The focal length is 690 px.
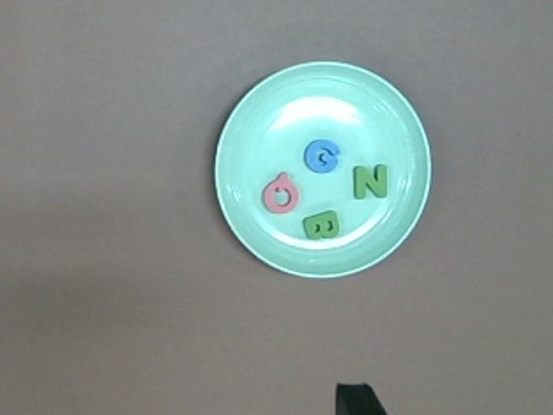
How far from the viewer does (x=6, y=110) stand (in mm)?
601

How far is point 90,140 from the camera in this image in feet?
2.027

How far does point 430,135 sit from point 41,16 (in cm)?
38.0

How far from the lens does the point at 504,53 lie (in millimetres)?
668

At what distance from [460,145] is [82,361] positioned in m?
0.413

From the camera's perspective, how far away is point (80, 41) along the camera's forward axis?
604 mm

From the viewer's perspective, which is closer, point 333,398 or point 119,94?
point 119,94

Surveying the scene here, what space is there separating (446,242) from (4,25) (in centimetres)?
46.3

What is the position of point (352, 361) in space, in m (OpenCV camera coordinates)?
(0.070, 0.146, 0.686)

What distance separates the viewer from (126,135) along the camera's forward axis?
62.3 cm

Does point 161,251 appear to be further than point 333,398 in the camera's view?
No

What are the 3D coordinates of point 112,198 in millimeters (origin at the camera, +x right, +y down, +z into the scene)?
(-154, -8, 629)

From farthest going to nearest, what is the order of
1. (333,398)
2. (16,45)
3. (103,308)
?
1. (333,398)
2. (103,308)
3. (16,45)

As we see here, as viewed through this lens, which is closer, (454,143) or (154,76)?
(154,76)

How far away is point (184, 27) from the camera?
2.025ft

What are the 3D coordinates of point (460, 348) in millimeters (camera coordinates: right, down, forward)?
(173, 134, 701)

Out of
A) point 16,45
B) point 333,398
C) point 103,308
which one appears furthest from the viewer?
point 333,398

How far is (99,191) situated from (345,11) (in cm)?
28.4

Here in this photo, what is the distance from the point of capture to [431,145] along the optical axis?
0.669 meters

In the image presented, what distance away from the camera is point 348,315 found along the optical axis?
680 millimetres

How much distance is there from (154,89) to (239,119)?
0.084 m

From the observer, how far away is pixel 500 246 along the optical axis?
2.275 feet

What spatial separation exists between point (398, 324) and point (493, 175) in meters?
0.168
